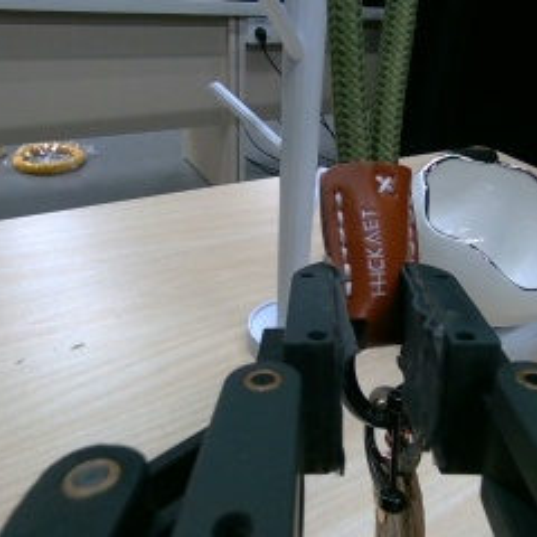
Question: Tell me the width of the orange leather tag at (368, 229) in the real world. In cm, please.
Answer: 2.0 centimetres

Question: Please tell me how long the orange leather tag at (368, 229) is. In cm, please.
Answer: 4.0 centimetres

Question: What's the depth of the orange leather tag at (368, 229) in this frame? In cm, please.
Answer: 10.8 centimetres

